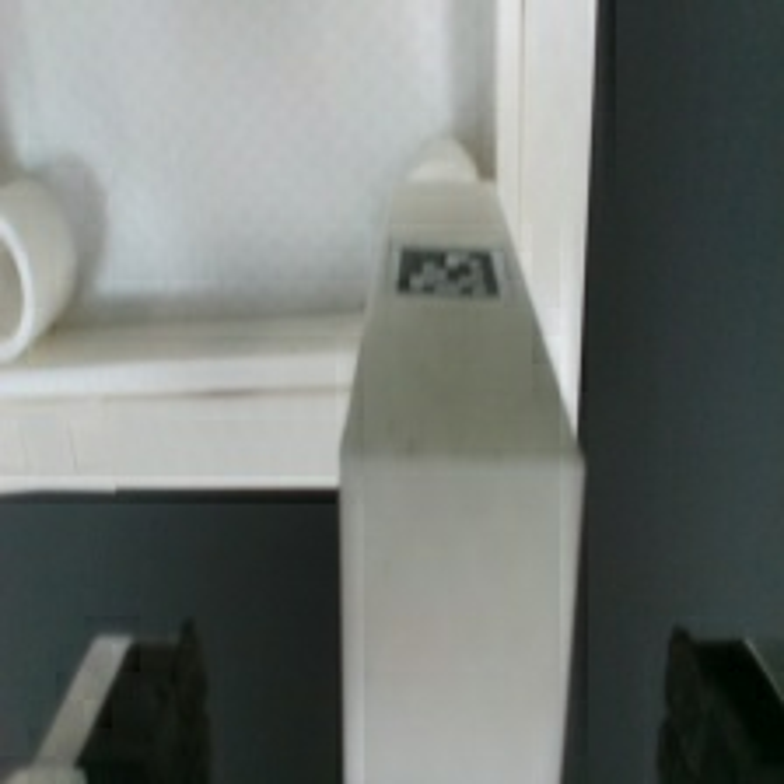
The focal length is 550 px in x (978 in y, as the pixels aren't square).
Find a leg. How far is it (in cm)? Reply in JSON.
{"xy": [456, 456], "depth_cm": 7.1}
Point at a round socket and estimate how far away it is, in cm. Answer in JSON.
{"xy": [36, 264], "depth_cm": 20.6}
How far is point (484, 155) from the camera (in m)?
0.20
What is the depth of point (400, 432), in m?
0.07
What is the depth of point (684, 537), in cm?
22.8
